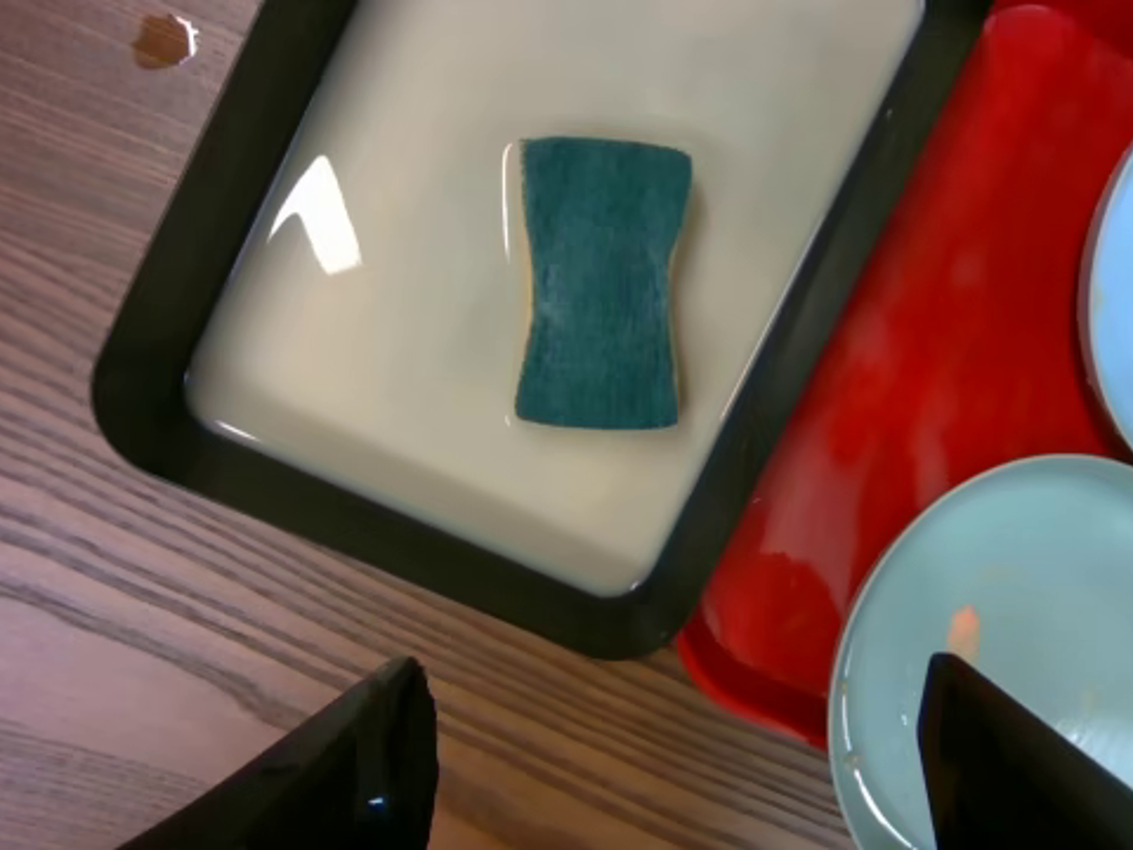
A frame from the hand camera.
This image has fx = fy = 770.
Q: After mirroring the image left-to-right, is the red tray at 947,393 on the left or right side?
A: left
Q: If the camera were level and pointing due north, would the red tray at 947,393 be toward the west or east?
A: east
